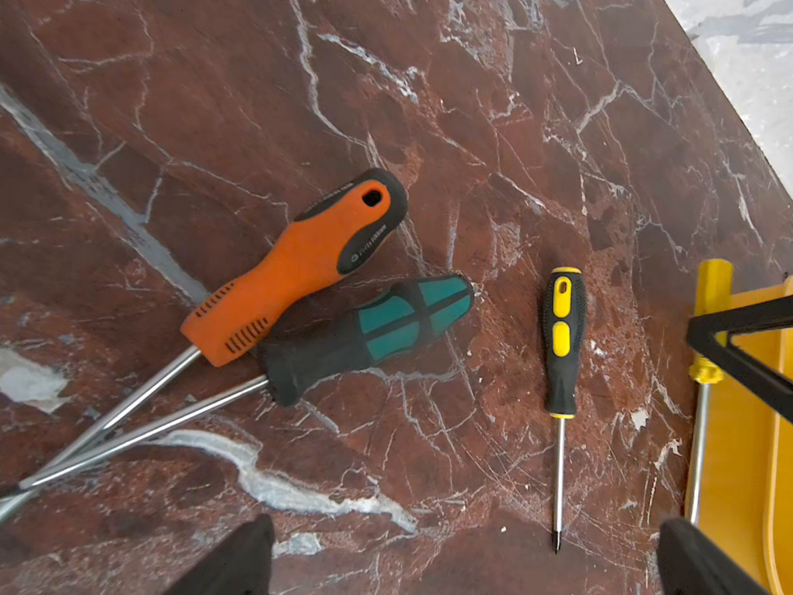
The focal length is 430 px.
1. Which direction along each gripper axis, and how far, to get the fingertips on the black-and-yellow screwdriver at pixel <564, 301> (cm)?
Right by 6.1 cm; down by 2.8 cm; forward by 16.3 cm
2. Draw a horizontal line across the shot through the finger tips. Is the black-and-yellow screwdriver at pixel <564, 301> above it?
Yes
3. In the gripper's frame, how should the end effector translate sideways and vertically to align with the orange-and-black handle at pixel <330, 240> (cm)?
Left by 5.1 cm; up by 3.1 cm
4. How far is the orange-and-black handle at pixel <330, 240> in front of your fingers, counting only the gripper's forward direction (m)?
0.097 m
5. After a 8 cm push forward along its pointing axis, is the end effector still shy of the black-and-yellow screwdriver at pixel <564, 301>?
Yes
